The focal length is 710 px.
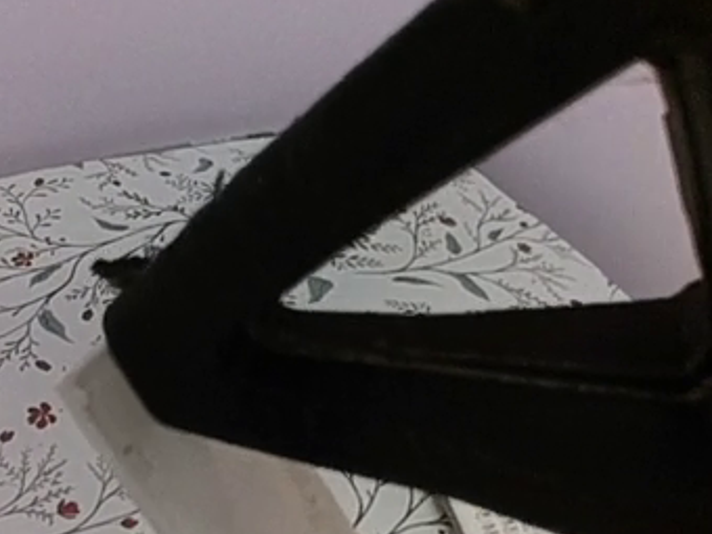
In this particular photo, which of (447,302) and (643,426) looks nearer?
(643,426)

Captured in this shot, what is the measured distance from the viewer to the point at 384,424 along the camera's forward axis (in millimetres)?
63

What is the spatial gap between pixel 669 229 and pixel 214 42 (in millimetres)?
450

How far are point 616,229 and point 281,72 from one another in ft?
1.186

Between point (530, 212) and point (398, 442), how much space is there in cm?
71.9

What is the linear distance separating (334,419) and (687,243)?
0.643 metres

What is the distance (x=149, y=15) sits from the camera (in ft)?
1.737

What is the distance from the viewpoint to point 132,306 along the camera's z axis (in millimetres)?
68

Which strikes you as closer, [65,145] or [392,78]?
[392,78]

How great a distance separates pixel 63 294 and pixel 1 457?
0.130 m

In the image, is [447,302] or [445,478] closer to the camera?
[445,478]

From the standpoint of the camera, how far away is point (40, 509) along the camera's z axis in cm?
31.1

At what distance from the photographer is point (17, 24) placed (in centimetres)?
46.0

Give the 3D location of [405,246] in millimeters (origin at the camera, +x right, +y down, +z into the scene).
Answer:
(40, -17, 579)

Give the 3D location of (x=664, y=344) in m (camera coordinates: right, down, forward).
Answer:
(0.030, 0.007, 0.065)

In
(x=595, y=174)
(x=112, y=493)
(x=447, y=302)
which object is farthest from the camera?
(x=595, y=174)

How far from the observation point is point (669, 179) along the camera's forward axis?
0.627 meters

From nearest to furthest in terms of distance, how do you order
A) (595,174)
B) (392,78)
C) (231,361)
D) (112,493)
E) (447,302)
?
(392,78) → (231,361) → (112,493) → (447,302) → (595,174)

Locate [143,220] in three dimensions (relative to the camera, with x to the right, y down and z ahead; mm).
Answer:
(-156, -34, 509)

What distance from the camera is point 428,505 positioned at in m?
0.380

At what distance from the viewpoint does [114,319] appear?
0.230 feet

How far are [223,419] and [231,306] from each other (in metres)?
0.014

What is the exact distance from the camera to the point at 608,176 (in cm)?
67.5
